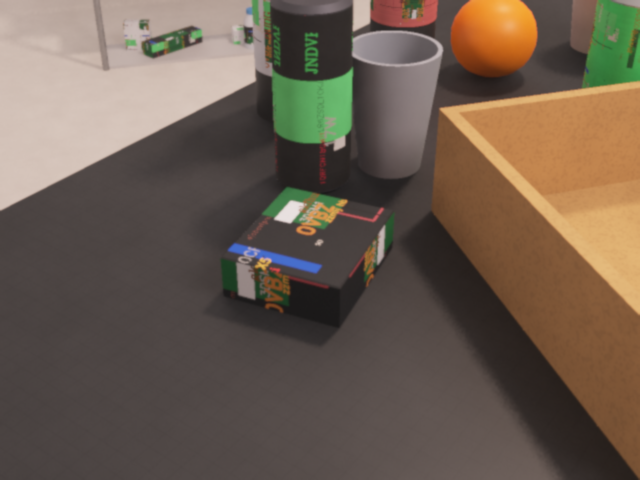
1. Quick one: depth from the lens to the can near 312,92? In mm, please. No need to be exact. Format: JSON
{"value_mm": 560}
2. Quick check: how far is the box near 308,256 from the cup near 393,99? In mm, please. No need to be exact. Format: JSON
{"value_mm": 148}
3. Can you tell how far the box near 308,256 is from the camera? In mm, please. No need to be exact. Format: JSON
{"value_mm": 495}
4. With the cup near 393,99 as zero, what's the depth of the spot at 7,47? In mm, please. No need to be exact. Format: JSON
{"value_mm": 2051}
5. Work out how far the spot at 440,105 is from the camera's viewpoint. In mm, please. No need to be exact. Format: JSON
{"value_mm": 729}
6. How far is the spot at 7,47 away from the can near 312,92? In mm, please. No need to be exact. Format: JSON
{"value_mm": 2328}
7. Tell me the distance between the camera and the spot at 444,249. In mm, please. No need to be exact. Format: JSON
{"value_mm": 551}
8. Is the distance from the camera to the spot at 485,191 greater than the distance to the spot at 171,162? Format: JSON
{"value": false}
